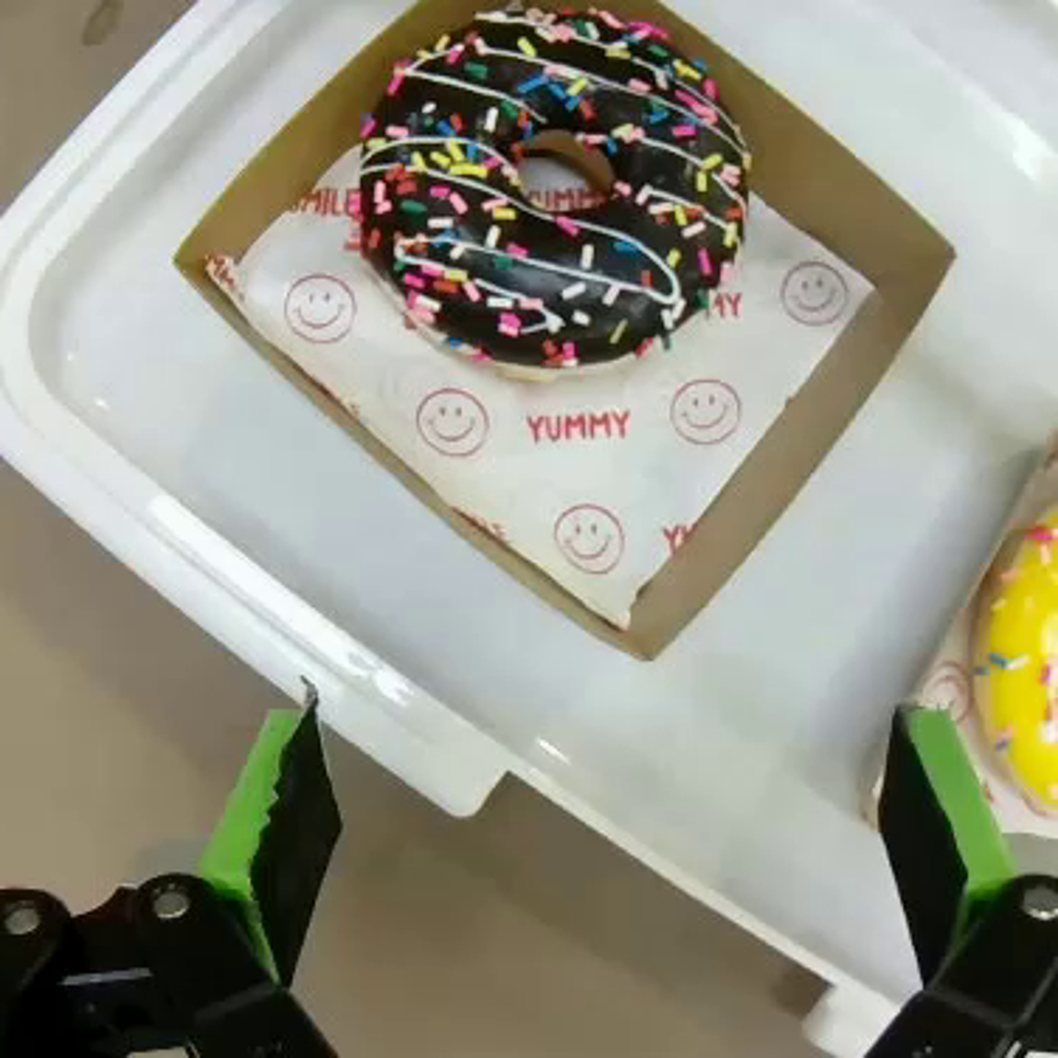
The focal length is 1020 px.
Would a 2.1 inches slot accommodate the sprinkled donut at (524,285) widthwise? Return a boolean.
false

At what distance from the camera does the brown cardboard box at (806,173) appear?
That's 10.0 inches.

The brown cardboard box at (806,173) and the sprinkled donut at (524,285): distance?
About 3.4 inches apart.

